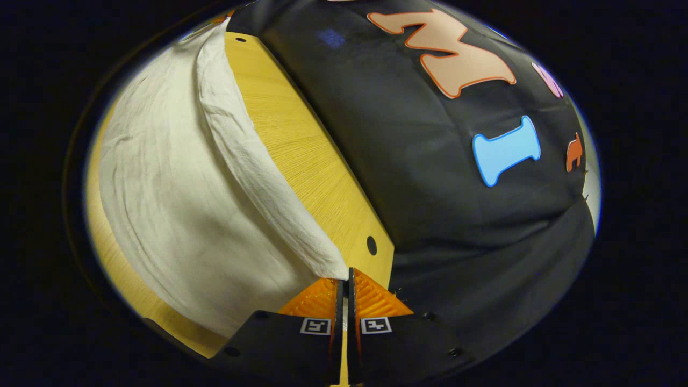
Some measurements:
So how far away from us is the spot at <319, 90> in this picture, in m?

0.396

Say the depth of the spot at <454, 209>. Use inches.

18.1

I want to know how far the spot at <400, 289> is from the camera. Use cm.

59.2

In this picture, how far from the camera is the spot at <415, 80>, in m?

0.299

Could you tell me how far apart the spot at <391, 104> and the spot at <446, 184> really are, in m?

0.288

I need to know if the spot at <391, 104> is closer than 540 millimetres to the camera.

Yes

